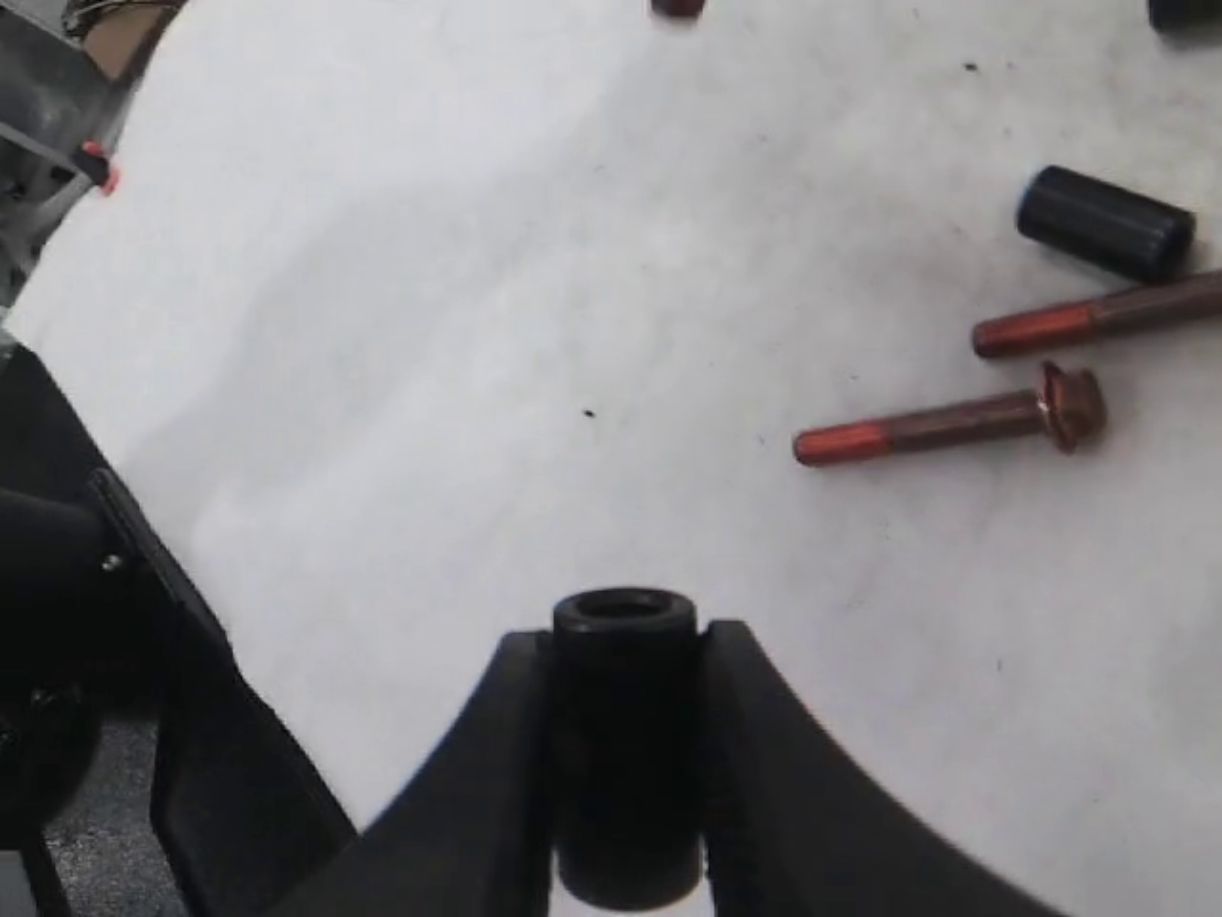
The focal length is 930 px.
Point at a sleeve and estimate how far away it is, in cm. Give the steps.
Position in the image: (625, 767)
Edges: (561, 749), (695, 748)
Apparent span = sqrt((695 - 561)**2 + (749 - 748)**2) = 134 px
True span ~ 1.5 cm
Distance from the camera = focal length * true span / apparent span = 930 * 1.5 / 134 = 10.4 cm
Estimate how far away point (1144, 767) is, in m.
0.190
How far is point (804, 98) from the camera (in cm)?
29.3
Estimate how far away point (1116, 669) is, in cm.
19.8
